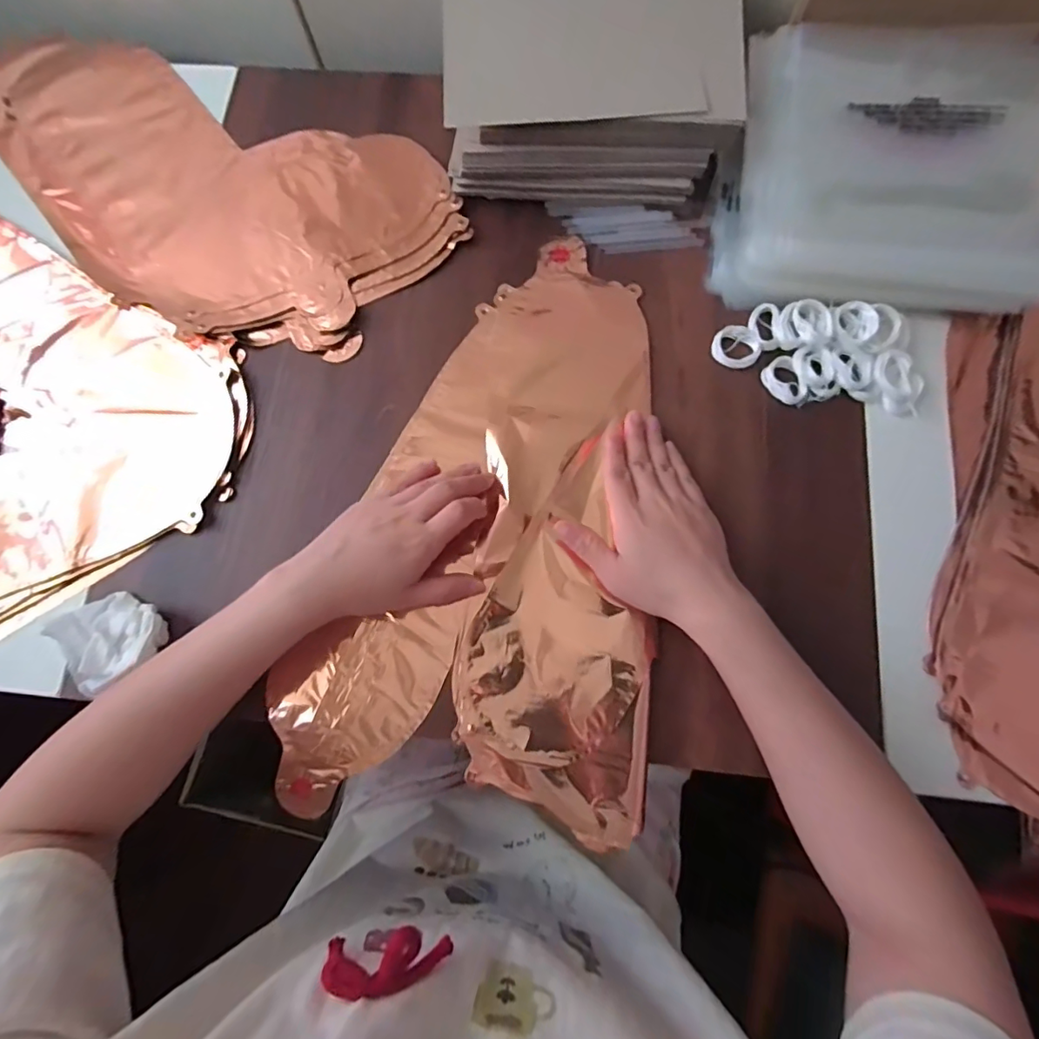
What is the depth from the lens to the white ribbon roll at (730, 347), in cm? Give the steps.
Edges: (710, 348), (763, 348)
Physical span parallel to the image plane ≈ 4.1 cm
Span in the image = 763 - 710 = 53 px
Focal length ≈ 520 px
Distance from the camera = focal length × physical span / span in the image = 520 × 4.1 / 53 = 40.2 cm
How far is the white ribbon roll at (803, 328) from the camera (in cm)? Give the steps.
Edges: (779, 325), (833, 325)
Physical span parallel to the image plane ≈ 4.1 cm
Span in the image = 833 - 779 = 54 px
Distance from the camera = focal length × physical span / span in the image = 520 × 4.1 / 54 = 39.5 cm
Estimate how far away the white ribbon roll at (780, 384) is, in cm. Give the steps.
Edges: (776, 356), (798, 407)
Physical span parallel to the image plane ≈ 4.1 cm
Span in the image = √((798 - 776)² + (407 - 356)²) = 56 px
Distance from the camera = focal length × physical span / span in the image = 520 × 4.1 / 56 = 38.1 cm
